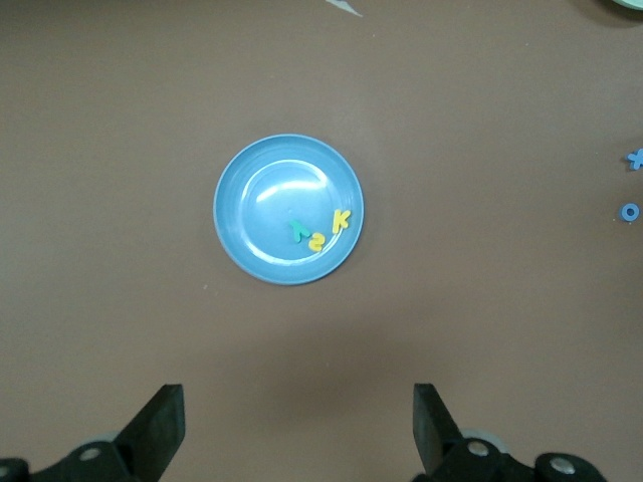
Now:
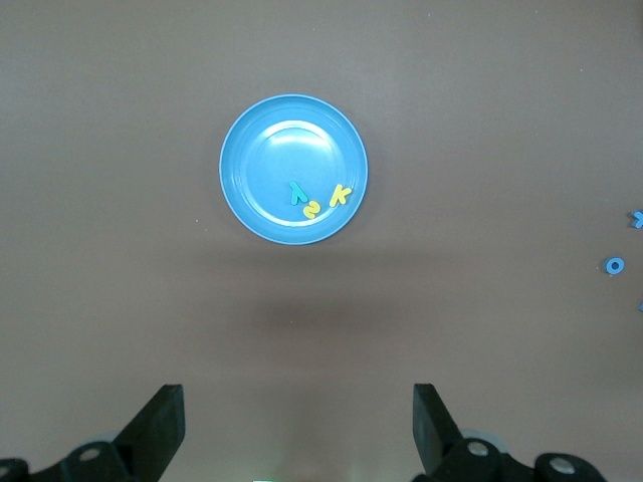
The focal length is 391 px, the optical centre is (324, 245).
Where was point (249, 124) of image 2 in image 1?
[235, 176]
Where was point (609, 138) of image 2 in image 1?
[575, 96]
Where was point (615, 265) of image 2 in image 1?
[630, 211]
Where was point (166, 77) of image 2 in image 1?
[145, 156]
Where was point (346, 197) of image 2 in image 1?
[347, 220]
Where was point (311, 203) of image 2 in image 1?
[315, 235]
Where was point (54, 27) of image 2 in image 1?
[32, 140]
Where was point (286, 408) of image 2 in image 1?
[348, 462]
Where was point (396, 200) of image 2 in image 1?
[396, 209]
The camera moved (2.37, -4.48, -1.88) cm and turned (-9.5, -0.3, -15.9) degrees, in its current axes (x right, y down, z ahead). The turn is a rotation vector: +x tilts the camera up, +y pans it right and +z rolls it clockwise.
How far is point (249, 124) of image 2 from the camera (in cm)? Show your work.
Same point in image 1: (235, 176)
Lens distortion: small
Corrected for the turn = (235, 176) rotated by (9.5, 0.3, 15.9) degrees = (265, 84)
Parallax in y = 84 - 124 = -40 px
Pixels from centre = 84 - 245 = -161 px
Depth = (focal length · move down - pixels from centre · move ahead) / parallax = (391 · (-4.48) - (-161) · (-1.88)) / (-40) = (-1751.68 - 302.68) / (-40) = -2054.36 / (-40) = 51.4 cm
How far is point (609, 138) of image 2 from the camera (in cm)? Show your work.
Same point in image 1: (575, 96)
Lens distortion: small
Corrected for the turn = (575, 96) rotated by (9.5, 0.3, 15.9) degrees = (637, 99)
Parallax in y = 99 - 138 = -39 px
Pixels from centre = 99 - 245 = -146 px
Depth = (focal length · move down - pixels from centre · move ahead) / parallax = (391 · (-4.48) - (-146) · (-1.88)) / (-39) = (-1751.68 - 274.48) / (-39) = -2026.16 / (-39) = 52.0 cm
